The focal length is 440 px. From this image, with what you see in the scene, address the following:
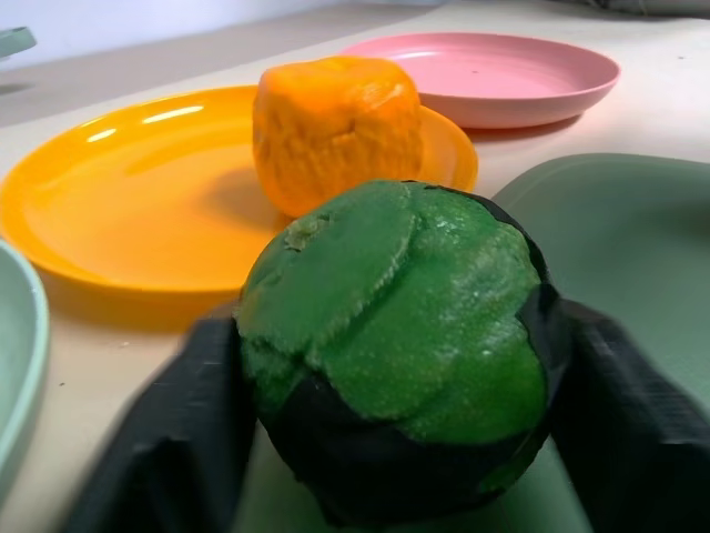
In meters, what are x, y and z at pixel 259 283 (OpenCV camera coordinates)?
(-0.016, 0.002, 0.075)

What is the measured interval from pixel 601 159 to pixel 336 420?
219 mm

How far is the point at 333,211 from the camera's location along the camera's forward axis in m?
0.077

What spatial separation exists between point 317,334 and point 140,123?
0.232 meters

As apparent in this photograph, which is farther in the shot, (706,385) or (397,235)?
(706,385)

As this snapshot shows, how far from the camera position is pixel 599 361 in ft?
0.228

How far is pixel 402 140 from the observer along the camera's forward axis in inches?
6.09

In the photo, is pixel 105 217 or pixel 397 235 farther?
pixel 105 217

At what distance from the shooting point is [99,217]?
0.182m

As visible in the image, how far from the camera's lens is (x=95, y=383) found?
0.116 m

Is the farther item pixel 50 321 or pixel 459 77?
pixel 459 77

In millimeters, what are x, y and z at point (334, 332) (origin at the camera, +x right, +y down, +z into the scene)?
(-3, 9, 61)

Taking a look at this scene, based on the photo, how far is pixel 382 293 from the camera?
62 millimetres

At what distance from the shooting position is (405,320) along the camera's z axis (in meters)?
0.061

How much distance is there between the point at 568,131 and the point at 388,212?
9.42 inches

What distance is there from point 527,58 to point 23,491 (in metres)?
0.412

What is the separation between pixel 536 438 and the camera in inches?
2.65

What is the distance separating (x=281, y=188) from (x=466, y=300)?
0.114 meters

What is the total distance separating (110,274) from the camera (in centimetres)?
14.9

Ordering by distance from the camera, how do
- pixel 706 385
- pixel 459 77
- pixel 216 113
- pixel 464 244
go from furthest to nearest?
pixel 459 77, pixel 216 113, pixel 706 385, pixel 464 244

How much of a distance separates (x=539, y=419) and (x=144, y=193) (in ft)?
0.629

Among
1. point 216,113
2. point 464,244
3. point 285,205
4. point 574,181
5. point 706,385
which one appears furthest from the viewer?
point 216,113

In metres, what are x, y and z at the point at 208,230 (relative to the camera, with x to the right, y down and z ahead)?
(-0.058, -0.016, 0.173)
